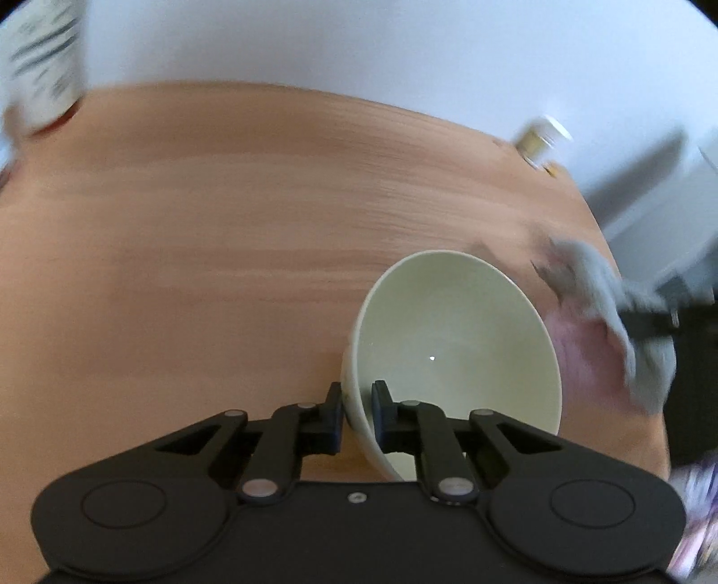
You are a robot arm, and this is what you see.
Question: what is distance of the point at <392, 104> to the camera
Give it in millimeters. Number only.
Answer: 400

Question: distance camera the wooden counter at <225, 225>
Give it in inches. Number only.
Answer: 10.2

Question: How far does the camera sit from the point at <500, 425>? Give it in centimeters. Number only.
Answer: 8.3

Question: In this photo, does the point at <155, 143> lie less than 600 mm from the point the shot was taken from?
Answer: yep

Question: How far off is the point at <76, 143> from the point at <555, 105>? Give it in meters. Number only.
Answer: 0.673

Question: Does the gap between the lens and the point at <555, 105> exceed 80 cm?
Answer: nope

